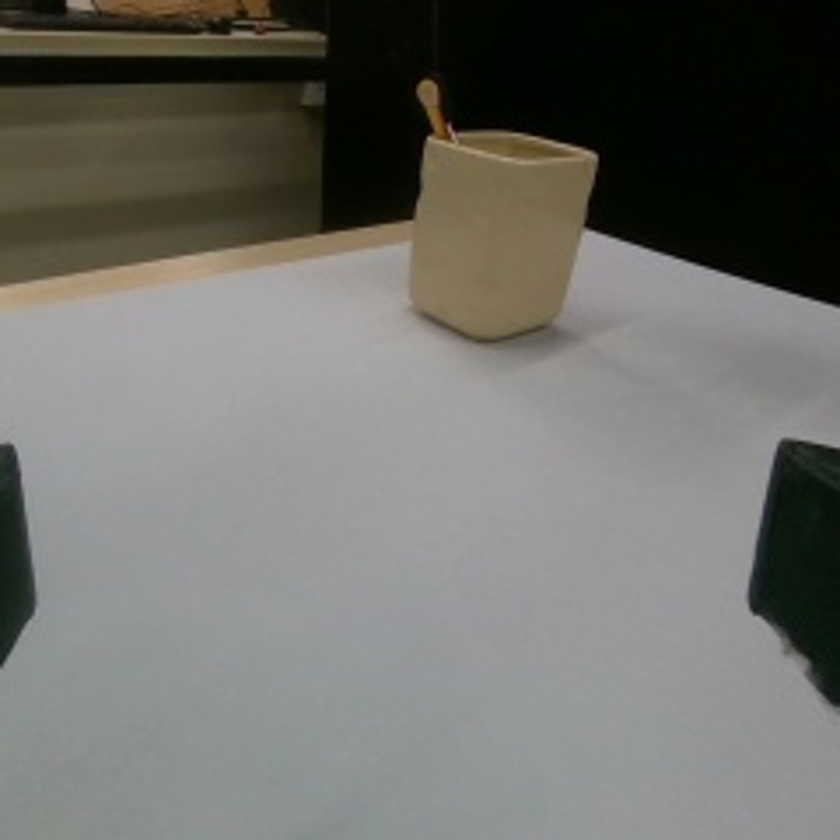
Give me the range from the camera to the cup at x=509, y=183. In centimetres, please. 41.5 centimetres or so.
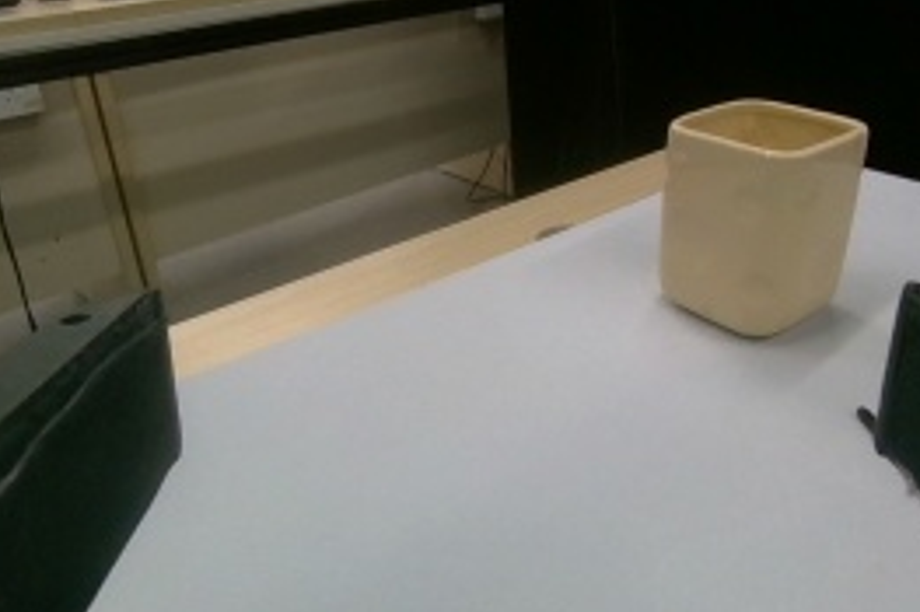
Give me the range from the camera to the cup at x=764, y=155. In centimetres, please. 36.8 centimetres or so.
